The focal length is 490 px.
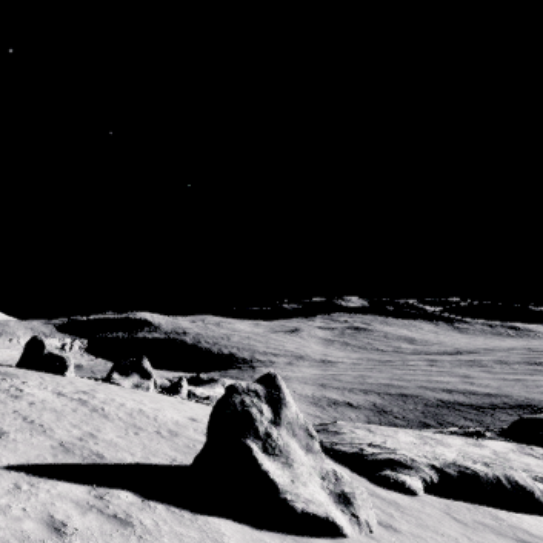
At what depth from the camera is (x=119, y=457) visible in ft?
34.0

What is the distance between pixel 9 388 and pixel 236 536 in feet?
39.8

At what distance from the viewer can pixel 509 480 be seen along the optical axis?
1674cm

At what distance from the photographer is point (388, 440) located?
23348 millimetres

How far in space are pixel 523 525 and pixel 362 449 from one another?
4.83 meters

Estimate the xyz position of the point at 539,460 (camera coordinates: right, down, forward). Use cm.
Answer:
(1179, 879, 2495)

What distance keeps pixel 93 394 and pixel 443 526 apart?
13392mm

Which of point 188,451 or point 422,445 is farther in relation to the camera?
point 422,445

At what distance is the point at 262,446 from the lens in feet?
34.1

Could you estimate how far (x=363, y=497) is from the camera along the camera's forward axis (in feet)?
35.0

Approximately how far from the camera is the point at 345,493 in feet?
34.5

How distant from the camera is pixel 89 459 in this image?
9679 millimetres

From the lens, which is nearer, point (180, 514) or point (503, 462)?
point (180, 514)

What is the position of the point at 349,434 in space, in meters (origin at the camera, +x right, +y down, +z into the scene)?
(3.33, 7.70, 23.74)

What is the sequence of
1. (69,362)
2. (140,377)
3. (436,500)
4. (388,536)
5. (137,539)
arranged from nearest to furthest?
1. (137,539)
2. (388,536)
3. (436,500)
4. (69,362)
5. (140,377)

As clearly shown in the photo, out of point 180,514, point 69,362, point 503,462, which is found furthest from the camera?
point 69,362

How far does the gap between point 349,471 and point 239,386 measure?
636cm

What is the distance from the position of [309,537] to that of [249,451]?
1.89 metres

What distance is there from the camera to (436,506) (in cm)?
1377

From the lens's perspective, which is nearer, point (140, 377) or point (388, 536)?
point (388, 536)

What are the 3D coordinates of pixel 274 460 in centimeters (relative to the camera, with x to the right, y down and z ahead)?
(-4, 395, 1025)

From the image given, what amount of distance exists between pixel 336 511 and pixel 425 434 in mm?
18347

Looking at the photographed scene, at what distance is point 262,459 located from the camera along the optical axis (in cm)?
980
